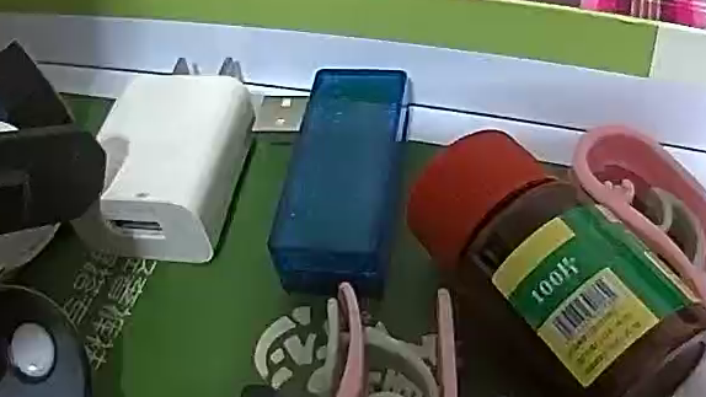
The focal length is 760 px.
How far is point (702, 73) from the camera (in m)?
0.152
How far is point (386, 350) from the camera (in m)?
0.130
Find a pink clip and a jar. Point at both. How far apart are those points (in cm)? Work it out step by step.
Pink clip: at (618, 162), depth ≈ 14.9 cm
Jar: at (556, 284), depth ≈ 11.5 cm
Difference in the image plane ≈ 3.0 cm
Depth difference = 14.9 − 11.5 = 3.4 cm
Straight-line distance = √(difference in the image plane² + depth difference²) = √(3.0² + 3.4²) = 4.5 cm
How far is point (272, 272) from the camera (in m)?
0.157
